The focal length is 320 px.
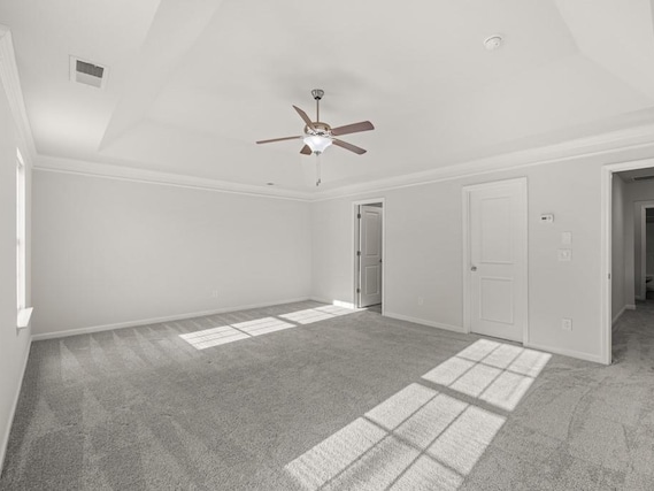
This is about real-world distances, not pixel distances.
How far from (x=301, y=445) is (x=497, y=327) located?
332 centimetres

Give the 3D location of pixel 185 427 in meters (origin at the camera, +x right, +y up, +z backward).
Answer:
(-1.00, -1.30, -2.35)

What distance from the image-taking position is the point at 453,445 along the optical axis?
2.05m

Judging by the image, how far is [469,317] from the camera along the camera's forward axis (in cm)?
456

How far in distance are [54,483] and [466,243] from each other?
15.2 feet

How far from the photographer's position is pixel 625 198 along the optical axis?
5860 millimetres

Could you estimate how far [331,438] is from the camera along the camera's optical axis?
7.08ft

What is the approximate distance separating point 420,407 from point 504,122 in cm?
297

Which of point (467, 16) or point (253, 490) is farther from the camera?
point (467, 16)

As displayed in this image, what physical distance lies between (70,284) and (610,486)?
594cm

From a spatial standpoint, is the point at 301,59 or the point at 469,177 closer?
the point at 301,59

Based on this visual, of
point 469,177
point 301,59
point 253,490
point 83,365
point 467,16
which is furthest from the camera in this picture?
point 469,177

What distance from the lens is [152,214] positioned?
17.5ft

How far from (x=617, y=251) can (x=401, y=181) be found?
12.4 ft

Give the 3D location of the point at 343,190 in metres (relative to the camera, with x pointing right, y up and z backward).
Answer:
(0.34, 1.12, -6.49)

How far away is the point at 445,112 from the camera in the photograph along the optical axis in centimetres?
354

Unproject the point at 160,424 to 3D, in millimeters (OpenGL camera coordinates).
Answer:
(-1193, -1292, -2387)

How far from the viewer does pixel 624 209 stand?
5.86m

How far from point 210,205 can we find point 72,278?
88.8 inches

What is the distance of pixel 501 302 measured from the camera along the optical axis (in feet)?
13.9

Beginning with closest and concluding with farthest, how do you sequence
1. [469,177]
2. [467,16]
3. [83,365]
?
[467,16]
[83,365]
[469,177]

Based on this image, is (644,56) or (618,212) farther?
(618,212)

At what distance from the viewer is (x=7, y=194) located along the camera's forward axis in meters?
2.29
